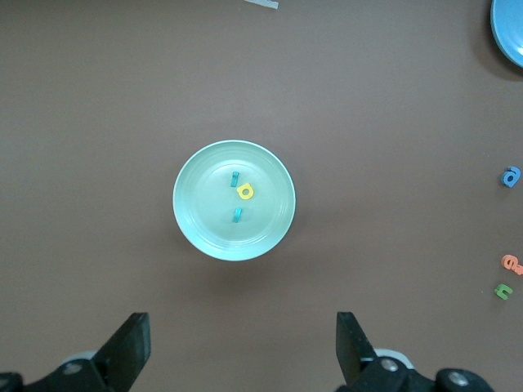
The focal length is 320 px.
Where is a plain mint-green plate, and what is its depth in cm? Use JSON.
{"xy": [206, 202], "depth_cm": 53.1}
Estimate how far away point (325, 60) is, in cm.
51.5
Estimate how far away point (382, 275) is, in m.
0.565
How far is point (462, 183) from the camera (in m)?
0.549
